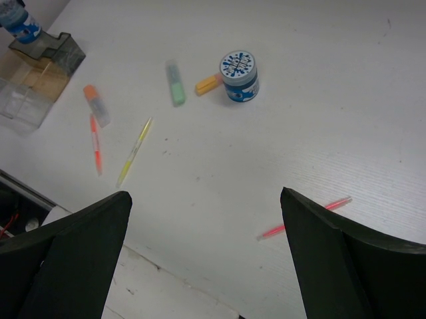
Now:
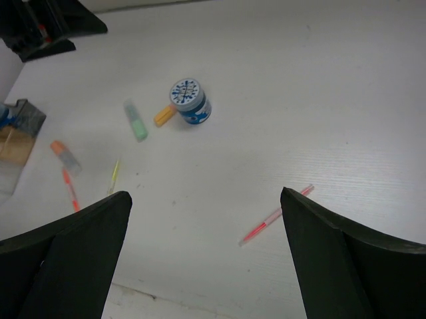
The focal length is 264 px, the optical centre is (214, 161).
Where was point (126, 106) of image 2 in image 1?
[168, 65]
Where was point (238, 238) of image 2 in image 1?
[257, 232]
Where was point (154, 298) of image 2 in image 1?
[158, 269]
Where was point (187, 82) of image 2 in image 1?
[242, 54]
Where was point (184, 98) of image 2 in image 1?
[235, 72]
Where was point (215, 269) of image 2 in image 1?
[227, 257]
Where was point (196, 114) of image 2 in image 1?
[242, 91]
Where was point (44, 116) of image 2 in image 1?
[84, 56]
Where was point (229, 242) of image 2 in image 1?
[247, 233]
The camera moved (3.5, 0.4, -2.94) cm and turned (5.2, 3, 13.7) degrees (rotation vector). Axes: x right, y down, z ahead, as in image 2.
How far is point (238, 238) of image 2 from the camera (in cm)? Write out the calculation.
Same point in image 1: (257, 232)
Lens distortion: small
With the camera's turn undone = (257, 232) rotated by (-5.2, -3, -13.7) degrees = (263, 246)
Parallax in x = 263 - 238 = 25 px
Pixels from centre = 263 - 214 = 49 px
Depth = (focal length × move right - pixels from centre × move ahead) / parallax = (264 × 3.5 - 49 × (-2.94)) / 25 = (924 - (-144.06)) / 25 = 1068.06 / 25 = 42.7 cm
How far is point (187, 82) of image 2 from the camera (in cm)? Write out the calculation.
Same point in image 1: (242, 54)
Lens distortion: small
With the camera's turn undone = (242, 54) rotated by (-5.2, -3, -13.7) degrees = (205, 79)
Parallax in x = 205 - 187 = 18 px
Pixels from centre = 205 - 214 = -9 px
Depth = (focal length × move right - pixels from centre × move ahead) / parallax = (264 × 3.5 - (-9) × (-2.94)) / 18 = (924 - 26.46) / 18 = 897.54 / 18 = 49.9 cm
